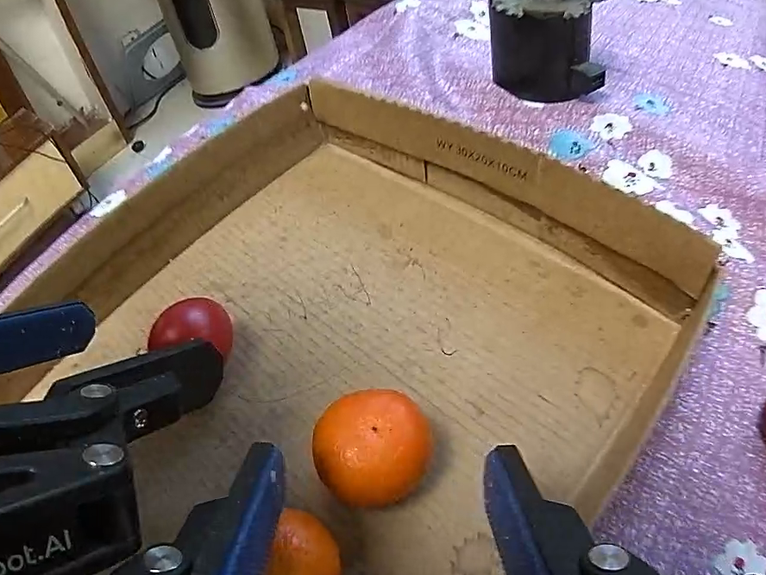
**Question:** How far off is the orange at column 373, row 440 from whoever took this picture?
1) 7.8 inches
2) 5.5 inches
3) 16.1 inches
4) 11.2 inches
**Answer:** 2) 5.5 inches

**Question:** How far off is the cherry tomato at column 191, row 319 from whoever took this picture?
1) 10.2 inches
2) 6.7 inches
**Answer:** 2) 6.7 inches

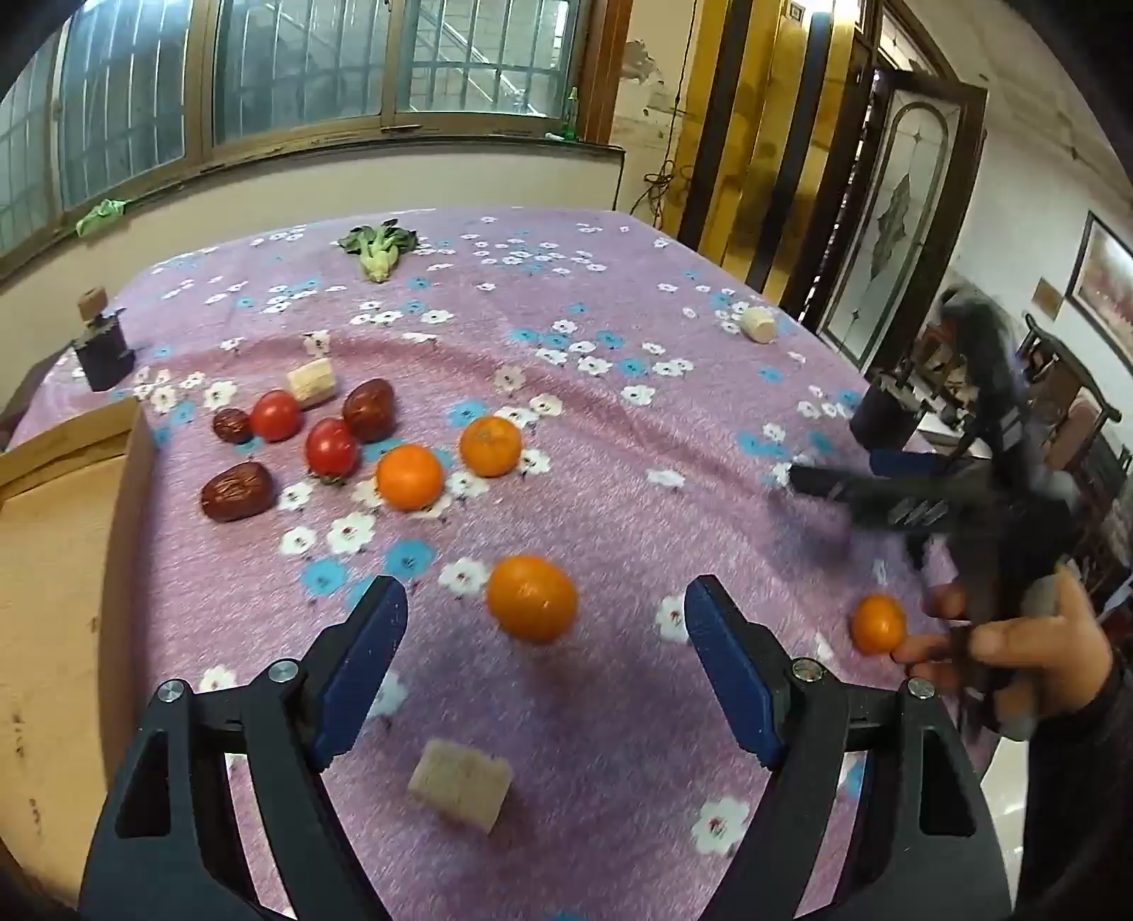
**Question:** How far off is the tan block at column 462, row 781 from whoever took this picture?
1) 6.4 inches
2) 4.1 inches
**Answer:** 2) 4.1 inches

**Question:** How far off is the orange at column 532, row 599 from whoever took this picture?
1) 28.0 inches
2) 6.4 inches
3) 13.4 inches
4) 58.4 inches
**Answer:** 2) 6.4 inches

